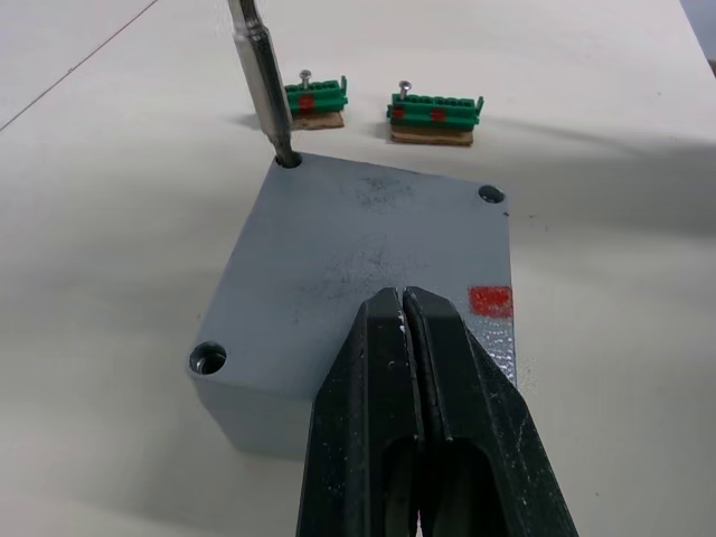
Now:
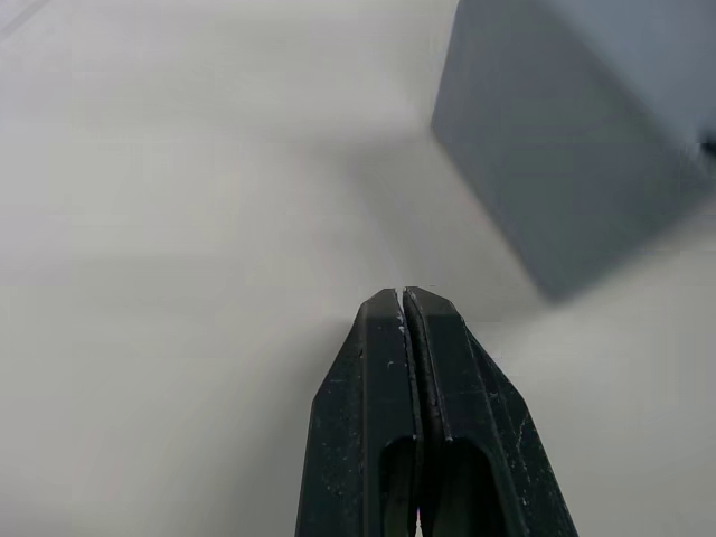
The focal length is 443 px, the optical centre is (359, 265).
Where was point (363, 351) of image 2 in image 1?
on the gripper
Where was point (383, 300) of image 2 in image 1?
on the gripper
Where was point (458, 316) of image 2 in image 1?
on the gripper
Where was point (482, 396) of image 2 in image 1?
on the gripper
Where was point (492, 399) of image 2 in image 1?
on the gripper
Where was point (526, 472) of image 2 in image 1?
on the gripper
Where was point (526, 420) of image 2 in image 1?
on the gripper
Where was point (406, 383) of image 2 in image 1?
on the gripper
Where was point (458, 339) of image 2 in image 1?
on the gripper
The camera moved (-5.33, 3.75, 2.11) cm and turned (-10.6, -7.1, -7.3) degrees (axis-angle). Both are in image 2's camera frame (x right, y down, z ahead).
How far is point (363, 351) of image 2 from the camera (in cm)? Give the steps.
Match in image 1: it moves with the camera, so can't triangulate
Estimated depth ≈ 7.0 cm
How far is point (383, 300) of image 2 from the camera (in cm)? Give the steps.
Match in image 1: it moves with the camera, so can't triangulate
Estimated depth ≈ 8.3 cm
